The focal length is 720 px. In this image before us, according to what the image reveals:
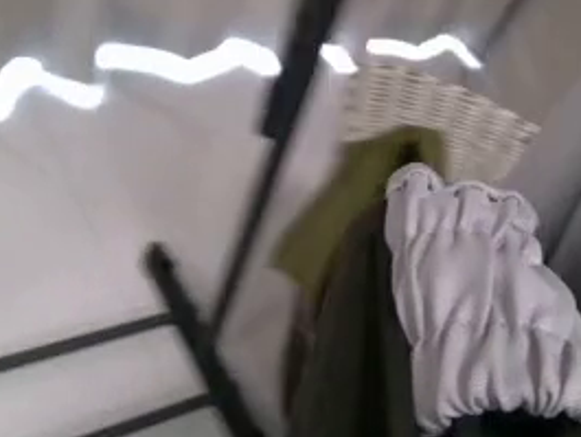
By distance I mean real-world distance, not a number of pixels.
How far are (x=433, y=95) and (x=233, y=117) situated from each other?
0.601 meters

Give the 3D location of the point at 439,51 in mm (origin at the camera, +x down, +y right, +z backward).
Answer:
(-426, 387, -1810)

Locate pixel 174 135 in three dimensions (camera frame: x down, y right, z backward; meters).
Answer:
(-0.154, -0.211, -1.350)

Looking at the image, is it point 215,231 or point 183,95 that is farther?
point 183,95

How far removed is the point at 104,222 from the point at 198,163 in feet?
0.737

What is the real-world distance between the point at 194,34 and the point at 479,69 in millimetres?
674

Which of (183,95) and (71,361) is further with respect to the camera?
(183,95)

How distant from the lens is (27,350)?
0.979 metres

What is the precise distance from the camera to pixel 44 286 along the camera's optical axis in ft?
3.472

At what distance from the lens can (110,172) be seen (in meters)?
1.241

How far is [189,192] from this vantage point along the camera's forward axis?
1.261 metres

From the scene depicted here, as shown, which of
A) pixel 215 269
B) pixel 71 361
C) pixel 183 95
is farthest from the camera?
pixel 183 95

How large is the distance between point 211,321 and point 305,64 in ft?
1.368

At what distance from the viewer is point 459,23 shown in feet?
5.861

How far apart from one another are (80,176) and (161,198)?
0.447 ft

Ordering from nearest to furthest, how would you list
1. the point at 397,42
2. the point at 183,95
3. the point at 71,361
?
1. the point at 71,361
2. the point at 183,95
3. the point at 397,42

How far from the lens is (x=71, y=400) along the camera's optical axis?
950 millimetres

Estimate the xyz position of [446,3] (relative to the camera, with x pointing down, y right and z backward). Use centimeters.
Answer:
(-51.9, 38.1, -171.3)

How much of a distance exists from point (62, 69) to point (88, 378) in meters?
0.607

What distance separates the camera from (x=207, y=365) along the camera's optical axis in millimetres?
1002

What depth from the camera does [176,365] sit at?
102.2 cm

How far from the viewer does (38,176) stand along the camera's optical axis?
1191 millimetres
